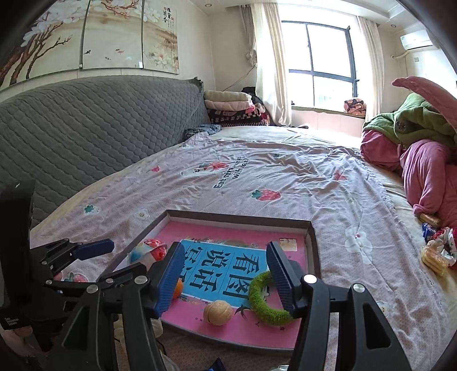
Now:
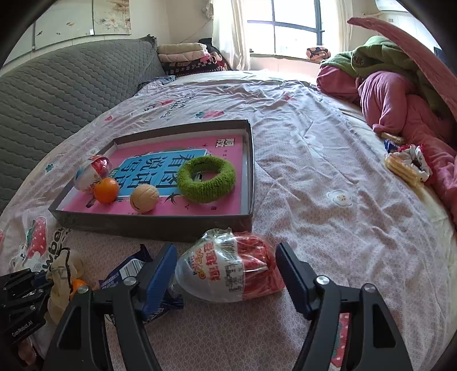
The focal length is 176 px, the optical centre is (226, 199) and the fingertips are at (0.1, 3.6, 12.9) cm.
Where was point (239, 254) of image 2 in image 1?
out of view
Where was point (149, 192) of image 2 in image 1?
[226, 313]
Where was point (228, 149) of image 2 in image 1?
[292, 255]
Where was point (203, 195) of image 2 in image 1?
[277, 322]
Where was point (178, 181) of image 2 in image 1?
[252, 300]
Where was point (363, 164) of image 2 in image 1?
[404, 266]
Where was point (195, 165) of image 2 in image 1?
[264, 280]
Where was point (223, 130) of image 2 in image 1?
[285, 228]
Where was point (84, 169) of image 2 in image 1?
[142, 255]
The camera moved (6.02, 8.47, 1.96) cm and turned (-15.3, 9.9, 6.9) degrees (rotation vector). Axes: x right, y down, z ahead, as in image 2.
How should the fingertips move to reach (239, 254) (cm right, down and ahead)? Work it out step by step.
Same point in image 1: out of view, so can't triangulate
Depth ≈ 10.3 cm
Right of the camera = (x - centre x) * depth / focal length = (239 - 226) * 10.3 / 176 = 0.8 cm
Down from the camera = (y - centre y) * depth / focal length = (254 - 199) * 10.3 / 176 = 3.2 cm
From the fingertips = (right, down, depth) - fingertips = (0.8, 3.2, 10.3) - (0.1, 3.6, 12.9) = (0.7, -0.4, -2.6) cm
Between the fingers? maybe
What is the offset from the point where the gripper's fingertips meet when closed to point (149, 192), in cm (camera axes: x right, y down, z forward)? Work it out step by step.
Same point in image 1: (226, 313)
Lens distortion: too large to triangulate
Depth ≈ 16.7 cm
Right of the camera ≈ -7.9 cm
Down from the camera ≈ -0.8 cm
From the fingertips = (right, down, depth) - fingertips = (-7.9, -0.8, 16.7) - (0.1, 3.6, 12.9) = (-8.0, -4.4, 3.8) cm
Between the fingers? no
